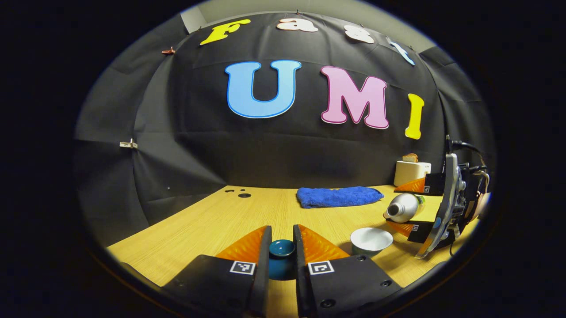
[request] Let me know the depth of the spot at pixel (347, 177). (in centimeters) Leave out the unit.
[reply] 65.1
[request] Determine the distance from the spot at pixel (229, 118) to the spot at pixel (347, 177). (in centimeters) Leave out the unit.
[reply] 63.5
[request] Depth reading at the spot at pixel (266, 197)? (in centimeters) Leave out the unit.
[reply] 56.9
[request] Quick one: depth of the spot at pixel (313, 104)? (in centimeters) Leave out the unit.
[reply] 54.9
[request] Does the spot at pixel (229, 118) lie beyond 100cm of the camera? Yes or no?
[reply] No.
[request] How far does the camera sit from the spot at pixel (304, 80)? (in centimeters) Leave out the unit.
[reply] 51.8
